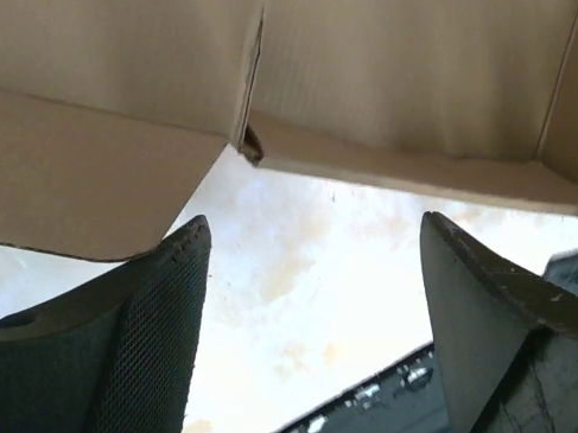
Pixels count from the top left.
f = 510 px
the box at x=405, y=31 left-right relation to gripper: right
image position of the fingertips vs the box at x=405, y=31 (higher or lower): lower
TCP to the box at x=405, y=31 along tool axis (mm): 116
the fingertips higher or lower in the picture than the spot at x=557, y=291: higher
